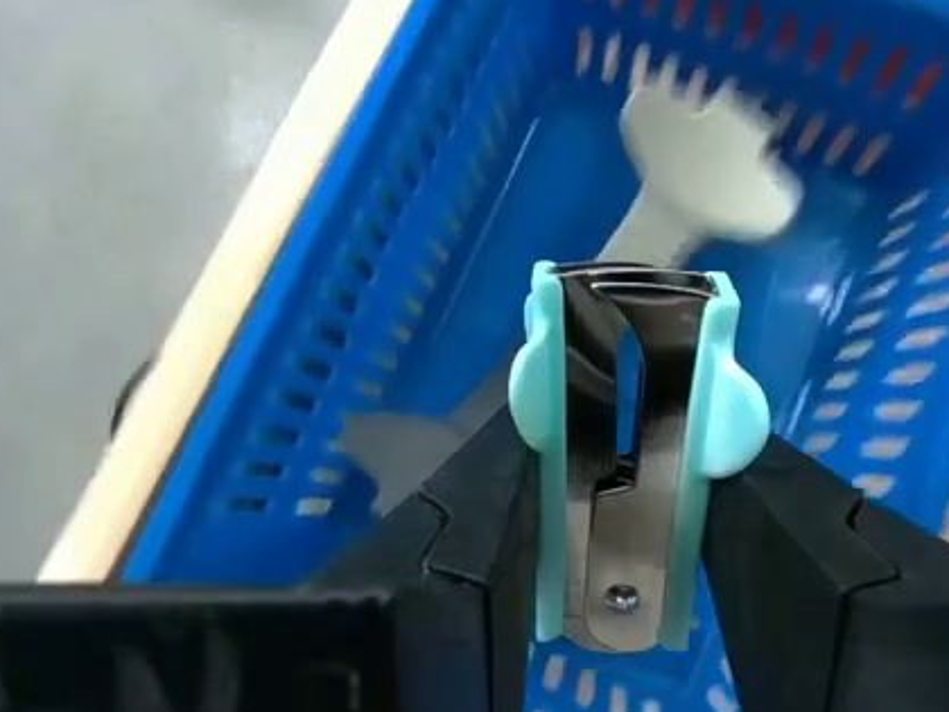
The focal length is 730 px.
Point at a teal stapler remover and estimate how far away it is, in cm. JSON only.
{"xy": [638, 403], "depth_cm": 8.8}
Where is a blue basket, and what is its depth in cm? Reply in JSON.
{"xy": [923, 89], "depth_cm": 14.2}
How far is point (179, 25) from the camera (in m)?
1.194
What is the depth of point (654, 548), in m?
0.093
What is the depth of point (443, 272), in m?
0.172
